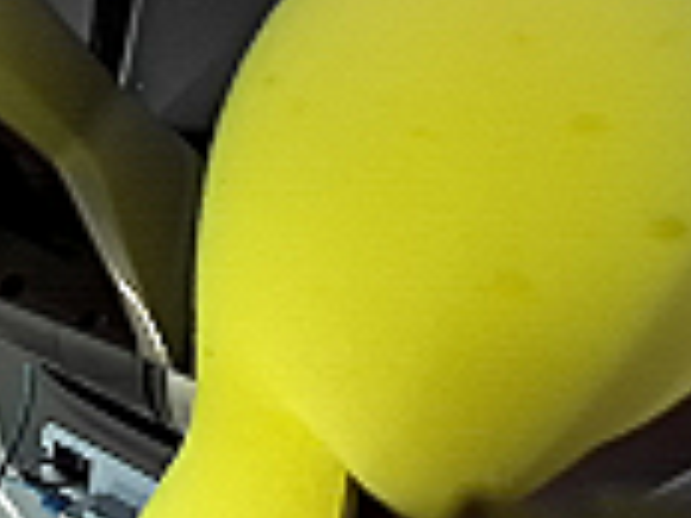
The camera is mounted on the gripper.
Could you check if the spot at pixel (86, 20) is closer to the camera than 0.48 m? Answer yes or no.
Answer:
Yes
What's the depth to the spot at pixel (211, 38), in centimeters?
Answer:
That's 31.6 cm.
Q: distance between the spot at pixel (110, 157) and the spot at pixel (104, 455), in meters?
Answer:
I get 0.294 m.
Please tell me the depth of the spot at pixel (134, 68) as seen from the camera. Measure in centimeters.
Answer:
34.3 cm or so.
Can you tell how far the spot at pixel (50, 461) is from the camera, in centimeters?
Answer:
The depth is 39.5 cm.
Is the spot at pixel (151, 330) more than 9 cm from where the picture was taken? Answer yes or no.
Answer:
Yes
